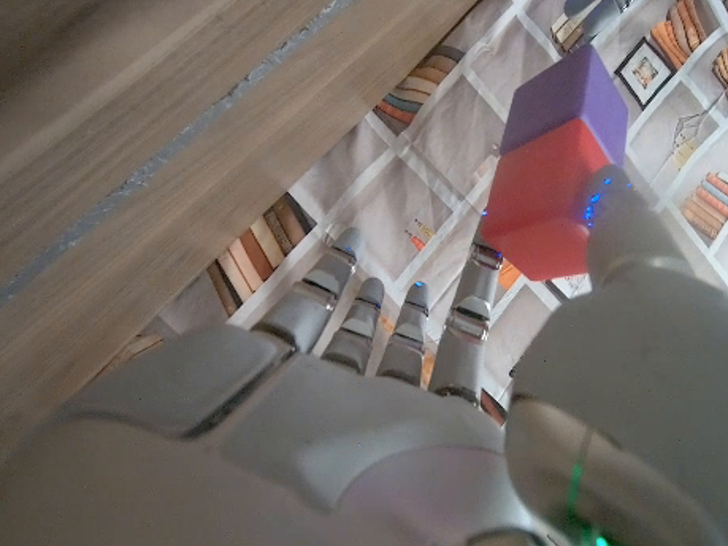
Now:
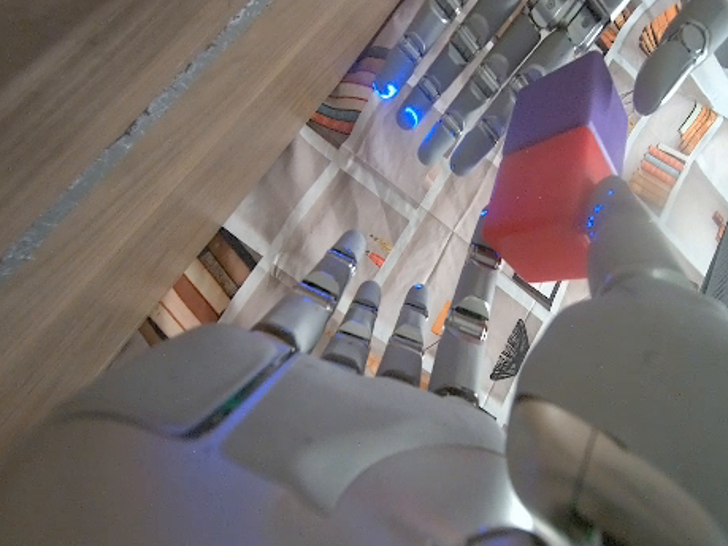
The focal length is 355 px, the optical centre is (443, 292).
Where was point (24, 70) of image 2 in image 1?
[170, 34]
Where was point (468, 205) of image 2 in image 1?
hidden
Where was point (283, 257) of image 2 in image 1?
[334, 227]
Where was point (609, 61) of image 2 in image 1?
[676, 82]
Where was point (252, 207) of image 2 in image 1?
[315, 178]
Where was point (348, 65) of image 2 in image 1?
[416, 61]
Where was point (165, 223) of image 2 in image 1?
[244, 177]
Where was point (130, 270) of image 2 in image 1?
[210, 213]
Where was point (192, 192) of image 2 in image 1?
[269, 155]
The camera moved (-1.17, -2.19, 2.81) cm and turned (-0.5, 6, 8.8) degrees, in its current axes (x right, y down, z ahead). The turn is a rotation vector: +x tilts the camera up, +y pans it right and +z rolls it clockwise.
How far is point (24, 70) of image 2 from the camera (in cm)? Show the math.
In image 1: (170, 34)
Lens distortion: small, but non-square pixels can throw off triangulation
Depth ≈ 16.3 cm
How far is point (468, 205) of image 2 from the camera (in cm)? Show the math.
In image 1: hidden, so can't triangulate
Depth ≈ 60.2 cm
